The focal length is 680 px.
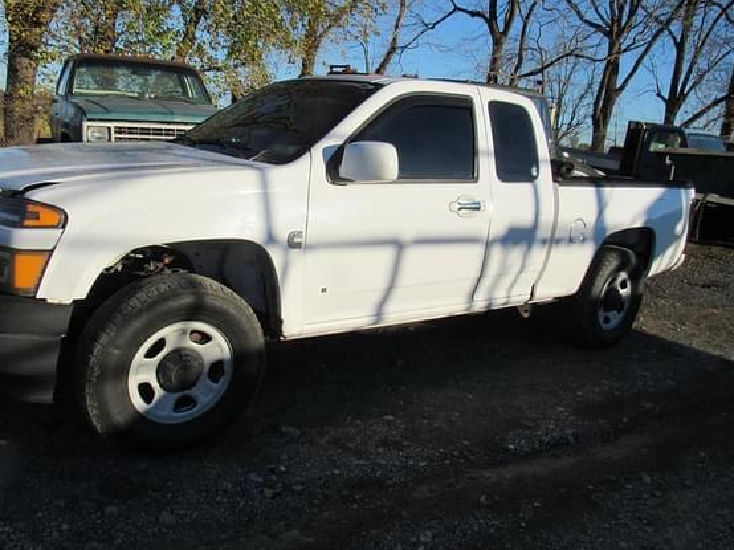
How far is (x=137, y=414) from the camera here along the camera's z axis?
3.16 metres

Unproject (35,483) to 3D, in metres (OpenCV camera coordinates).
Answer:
(-1.47, 0.92, 2.99)

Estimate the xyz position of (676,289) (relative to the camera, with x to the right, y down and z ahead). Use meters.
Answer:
(3.68, 0.17, 8.09)

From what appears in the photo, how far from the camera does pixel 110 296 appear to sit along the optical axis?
11.0ft

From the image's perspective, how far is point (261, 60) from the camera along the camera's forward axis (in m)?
13.7

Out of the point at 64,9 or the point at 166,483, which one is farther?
the point at 64,9

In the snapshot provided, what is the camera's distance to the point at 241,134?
13.4 feet

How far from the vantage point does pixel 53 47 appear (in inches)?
460

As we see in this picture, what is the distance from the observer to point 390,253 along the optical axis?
3826 millimetres

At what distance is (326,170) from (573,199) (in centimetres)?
211

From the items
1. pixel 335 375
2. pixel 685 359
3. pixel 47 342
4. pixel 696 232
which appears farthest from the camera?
pixel 696 232

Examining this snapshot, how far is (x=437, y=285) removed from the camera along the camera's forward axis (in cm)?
416

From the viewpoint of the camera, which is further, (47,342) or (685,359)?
(685,359)

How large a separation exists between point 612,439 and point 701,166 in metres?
7.99

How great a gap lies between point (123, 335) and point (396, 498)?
4.74 ft

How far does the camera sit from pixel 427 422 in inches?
157

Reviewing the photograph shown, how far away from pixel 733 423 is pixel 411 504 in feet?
8.03

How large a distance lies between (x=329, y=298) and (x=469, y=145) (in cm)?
138

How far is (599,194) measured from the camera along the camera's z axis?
198 inches

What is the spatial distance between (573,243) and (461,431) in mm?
1794

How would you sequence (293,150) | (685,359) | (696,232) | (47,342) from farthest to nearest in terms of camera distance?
(696,232) > (685,359) > (293,150) > (47,342)

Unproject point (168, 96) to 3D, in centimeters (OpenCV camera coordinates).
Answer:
(-253, -229, 859)
